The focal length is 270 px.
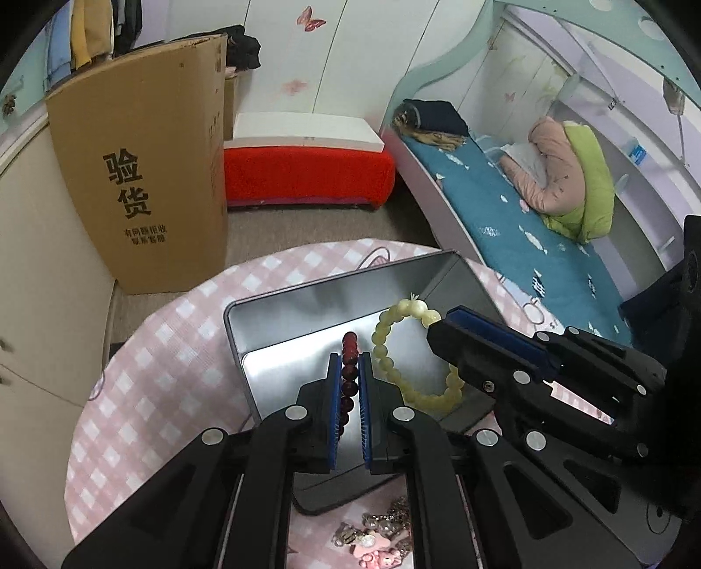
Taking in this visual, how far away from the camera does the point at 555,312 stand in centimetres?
72.7

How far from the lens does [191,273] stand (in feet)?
2.751

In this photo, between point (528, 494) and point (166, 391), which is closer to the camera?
point (528, 494)

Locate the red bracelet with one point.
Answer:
(349, 350)

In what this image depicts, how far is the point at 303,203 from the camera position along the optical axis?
1289 mm

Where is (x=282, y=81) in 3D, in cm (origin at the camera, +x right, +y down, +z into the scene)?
(-32.1, -97.5, 93.1)

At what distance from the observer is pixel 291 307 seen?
0.445 ft

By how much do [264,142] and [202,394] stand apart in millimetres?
1041

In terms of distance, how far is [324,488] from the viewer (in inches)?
5.08

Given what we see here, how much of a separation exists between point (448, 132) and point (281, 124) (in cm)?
77.6

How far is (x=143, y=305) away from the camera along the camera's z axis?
82.2 cm

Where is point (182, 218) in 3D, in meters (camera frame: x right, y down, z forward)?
(-0.484, -0.216, 0.645)

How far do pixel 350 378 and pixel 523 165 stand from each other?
1503 millimetres

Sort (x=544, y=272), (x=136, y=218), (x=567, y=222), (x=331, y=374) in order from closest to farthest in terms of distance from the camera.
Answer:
(x=331, y=374) < (x=136, y=218) < (x=544, y=272) < (x=567, y=222)

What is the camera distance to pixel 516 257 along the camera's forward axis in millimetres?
813

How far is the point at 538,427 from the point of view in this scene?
63 mm

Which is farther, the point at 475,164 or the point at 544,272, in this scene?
the point at 475,164

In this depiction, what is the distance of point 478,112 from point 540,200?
692mm
